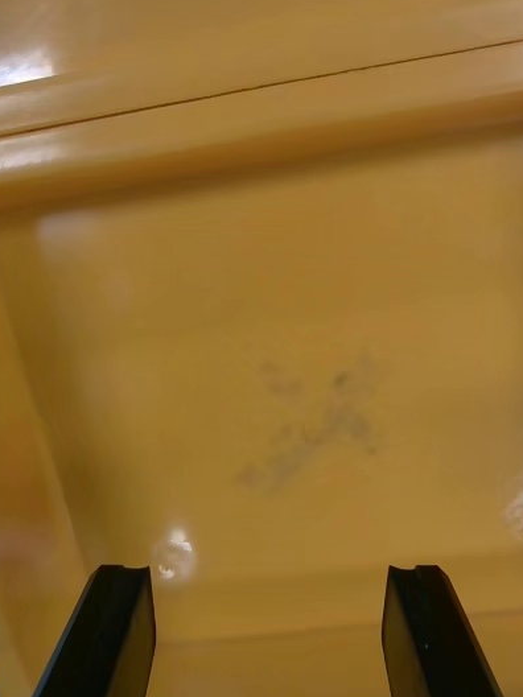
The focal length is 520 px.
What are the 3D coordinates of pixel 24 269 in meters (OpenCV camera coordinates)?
(-0.116, -0.039, 0.256)

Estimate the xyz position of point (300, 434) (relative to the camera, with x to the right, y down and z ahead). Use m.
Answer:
(0.020, 0.045, 0.273)

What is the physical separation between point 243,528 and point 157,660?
0.334 feet

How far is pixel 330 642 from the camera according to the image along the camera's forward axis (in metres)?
0.302

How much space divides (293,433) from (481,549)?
12.4 centimetres

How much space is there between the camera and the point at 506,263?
241mm

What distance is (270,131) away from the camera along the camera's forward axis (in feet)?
0.567

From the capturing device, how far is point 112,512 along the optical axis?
294mm

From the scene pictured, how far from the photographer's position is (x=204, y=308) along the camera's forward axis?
256mm

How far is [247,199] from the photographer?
240 mm

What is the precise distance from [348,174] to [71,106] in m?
0.120

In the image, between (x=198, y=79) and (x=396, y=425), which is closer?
(x=198, y=79)

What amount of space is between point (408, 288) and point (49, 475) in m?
0.214

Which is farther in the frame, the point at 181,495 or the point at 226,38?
the point at 181,495

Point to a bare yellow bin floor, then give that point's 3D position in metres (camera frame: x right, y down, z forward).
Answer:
(311, 343), at (0.025, -0.002, 0.258)

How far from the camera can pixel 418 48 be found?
161 mm

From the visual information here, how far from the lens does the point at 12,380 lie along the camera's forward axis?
267 mm
